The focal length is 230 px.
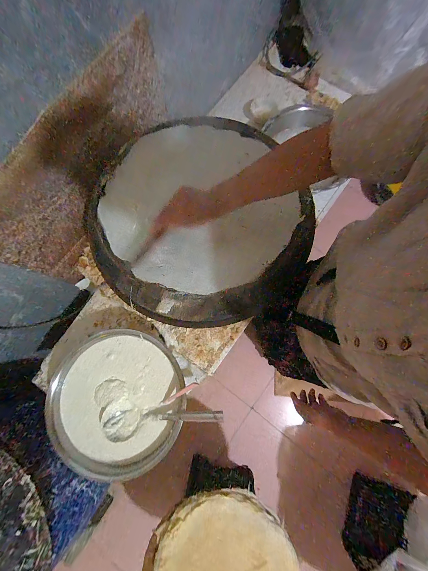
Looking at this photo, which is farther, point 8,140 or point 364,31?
point 364,31

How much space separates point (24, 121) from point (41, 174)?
11.4 centimetres

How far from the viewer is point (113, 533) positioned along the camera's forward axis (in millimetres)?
1095

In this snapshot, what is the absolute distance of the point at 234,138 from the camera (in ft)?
1.956

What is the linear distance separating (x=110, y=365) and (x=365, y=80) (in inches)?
53.28

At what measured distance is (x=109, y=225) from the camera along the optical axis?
54.6cm

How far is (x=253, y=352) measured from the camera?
53.58 inches

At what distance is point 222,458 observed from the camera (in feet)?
3.996

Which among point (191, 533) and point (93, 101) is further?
point (191, 533)

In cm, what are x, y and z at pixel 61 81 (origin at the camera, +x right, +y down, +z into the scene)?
(-31.6, -42.4, 47.5)

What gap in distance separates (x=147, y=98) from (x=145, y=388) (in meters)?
0.859

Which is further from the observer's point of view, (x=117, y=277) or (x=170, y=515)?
(x=170, y=515)

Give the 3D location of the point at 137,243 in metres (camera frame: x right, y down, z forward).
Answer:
(-0.181, -0.098, 0.538)

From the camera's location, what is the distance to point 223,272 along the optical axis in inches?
20.76

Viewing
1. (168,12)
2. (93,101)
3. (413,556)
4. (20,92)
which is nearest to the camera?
(20,92)

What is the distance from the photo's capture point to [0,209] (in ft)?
1.690

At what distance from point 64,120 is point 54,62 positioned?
0.333 ft

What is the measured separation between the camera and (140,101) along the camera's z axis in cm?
65.7

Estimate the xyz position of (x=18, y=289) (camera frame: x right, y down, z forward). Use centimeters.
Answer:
(-61.2, 1.1, 71.6)

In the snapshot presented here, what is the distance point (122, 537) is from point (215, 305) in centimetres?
137.5

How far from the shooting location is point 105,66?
0.523 m

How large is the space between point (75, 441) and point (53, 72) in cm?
88.6

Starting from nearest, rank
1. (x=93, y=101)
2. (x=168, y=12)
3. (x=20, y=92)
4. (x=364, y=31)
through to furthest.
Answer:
1. (x=20, y=92)
2. (x=93, y=101)
3. (x=168, y=12)
4. (x=364, y=31)
